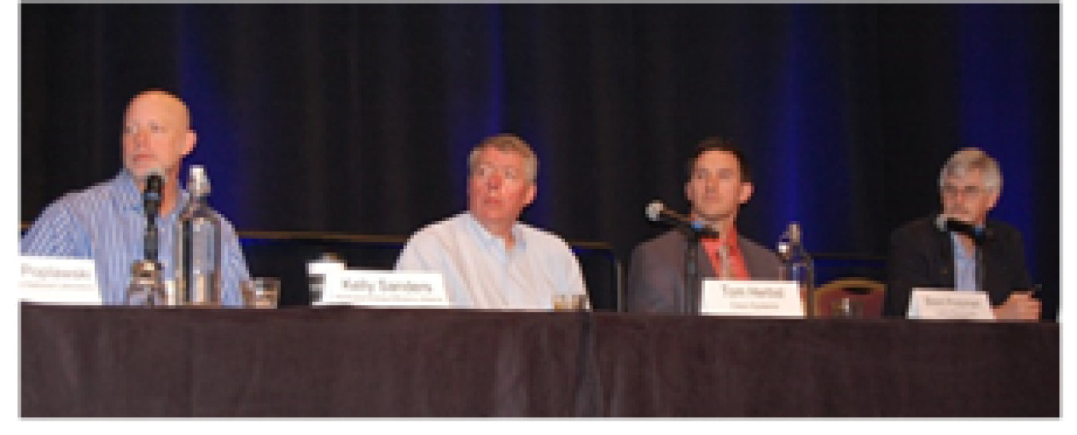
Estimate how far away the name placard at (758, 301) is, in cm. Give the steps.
Opposite edges: (700, 301), (803, 303)
Actual span ≈ 20.2 cm
Apparent span = sqrt((803 - 700)^2 + (303 - 301)^2) = 103 px
Focal length ≈ 1390 px
Depth = focal length * actual span / apparent span = 1390 * 20.2 / 103 = 272.6 cm
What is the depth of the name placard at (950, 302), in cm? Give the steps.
Opposite edges: (908, 304), (990, 303)
Actual span ≈ 17.6 cm
Apparent span = sqrt((990 - 908)^2 + (304 - 303)^2) = 82 px
Depth = focal length * actual span / apparent span = 1390 * 17.6 / 82 = 298.3 cm
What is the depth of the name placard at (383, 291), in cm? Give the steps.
Opposite edges: (322, 287), (445, 289)
Actual span ≈ 22.0 cm
Apparent span = sqrt((445 - 322)^2 + (289 - 287)^2) = 123 px
Depth = focal length * actual span / apparent span = 1390 * 22.0 / 123 = 248.6 cm
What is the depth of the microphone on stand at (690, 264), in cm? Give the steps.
Opposite edges: (653, 200), (697, 313)
Actual span ≈ 25.4 cm
Apparent span = sqrt((697 - 653)^2 + (313 - 200)^2) = 121 px
Depth = focal length * actual span / apparent span = 1390 * 25.4 / 121 = 291.8 cm
